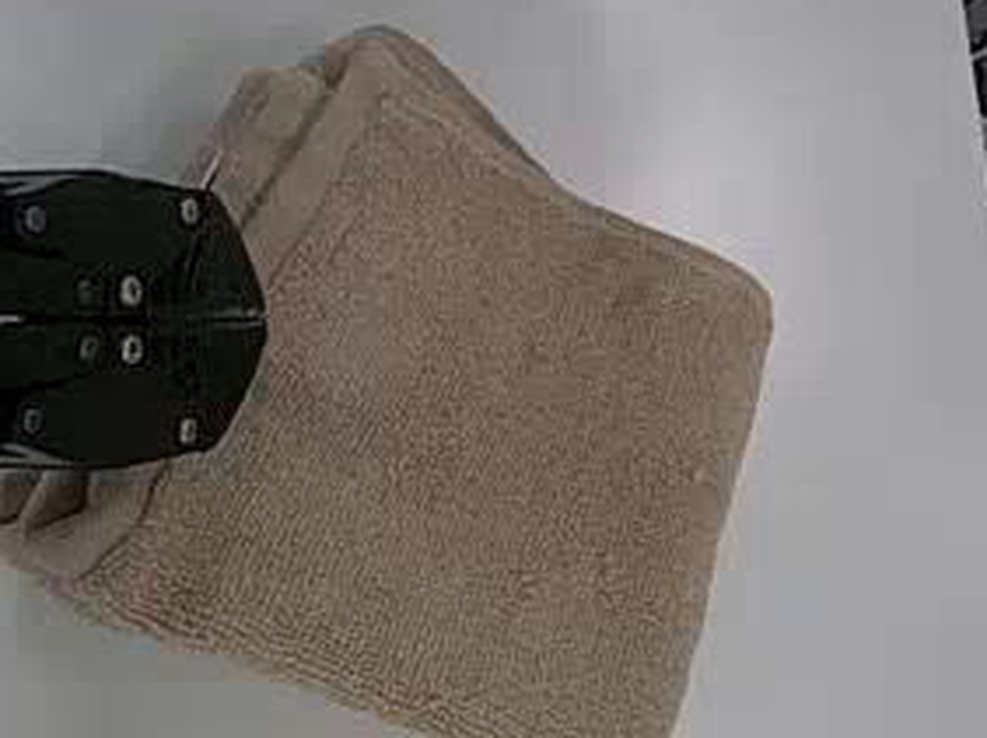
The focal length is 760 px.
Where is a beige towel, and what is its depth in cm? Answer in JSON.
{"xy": [432, 540], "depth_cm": 21.7}
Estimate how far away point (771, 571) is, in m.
0.31
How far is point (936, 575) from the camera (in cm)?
35.4
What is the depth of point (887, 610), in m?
0.33
